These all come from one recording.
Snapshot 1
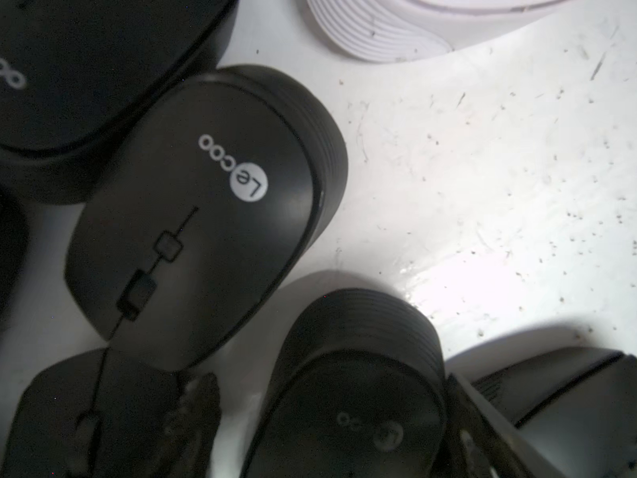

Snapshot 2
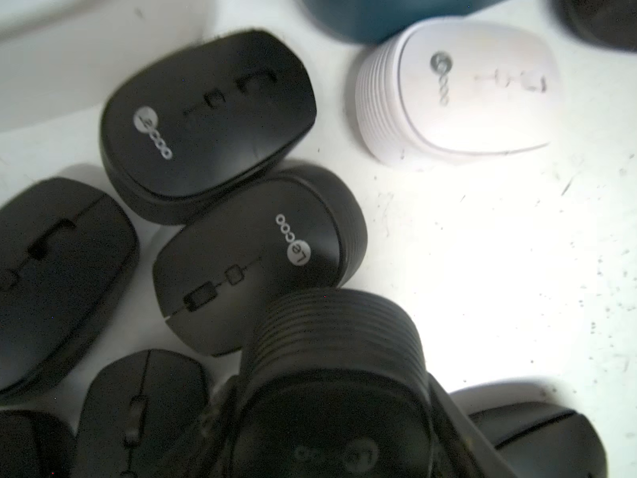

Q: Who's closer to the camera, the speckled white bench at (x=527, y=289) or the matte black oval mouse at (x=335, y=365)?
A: The matte black oval mouse is closer.
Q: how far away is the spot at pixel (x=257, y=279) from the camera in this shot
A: 0.107 m from the camera.
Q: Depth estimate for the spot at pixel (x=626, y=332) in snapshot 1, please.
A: Its depth is about 0.111 m.
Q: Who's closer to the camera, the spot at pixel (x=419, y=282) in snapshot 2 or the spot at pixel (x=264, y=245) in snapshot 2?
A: the spot at pixel (x=264, y=245) in snapshot 2
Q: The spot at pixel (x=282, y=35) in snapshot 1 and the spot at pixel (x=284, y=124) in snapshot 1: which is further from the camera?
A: The spot at pixel (x=282, y=35) in snapshot 1 is the more distant one.
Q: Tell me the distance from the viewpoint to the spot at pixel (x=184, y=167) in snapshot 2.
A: Estimated at 0.105 m.
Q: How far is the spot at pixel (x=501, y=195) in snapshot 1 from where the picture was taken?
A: It's 0.104 m away.
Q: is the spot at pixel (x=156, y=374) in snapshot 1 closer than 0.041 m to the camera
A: no
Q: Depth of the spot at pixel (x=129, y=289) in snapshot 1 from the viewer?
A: I'd say 0.079 m.
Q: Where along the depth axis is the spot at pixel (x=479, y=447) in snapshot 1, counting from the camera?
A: It's about 0.071 m away.
